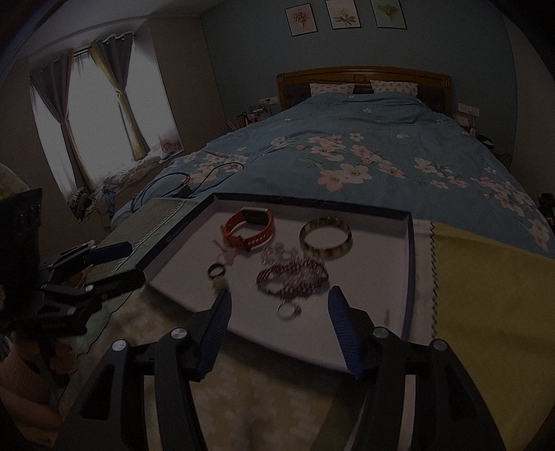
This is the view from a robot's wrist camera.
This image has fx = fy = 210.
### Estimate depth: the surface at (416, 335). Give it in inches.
5.5 inches.

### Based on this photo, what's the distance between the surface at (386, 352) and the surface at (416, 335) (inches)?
4.6 inches.

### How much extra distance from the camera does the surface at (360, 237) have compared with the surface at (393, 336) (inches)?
6.6 inches.

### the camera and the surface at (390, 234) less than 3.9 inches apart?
Nope.

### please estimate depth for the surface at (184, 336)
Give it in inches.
2.8 inches.

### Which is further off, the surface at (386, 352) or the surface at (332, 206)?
The surface at (332, 206).

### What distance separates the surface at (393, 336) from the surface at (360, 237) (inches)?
7.1 inches.

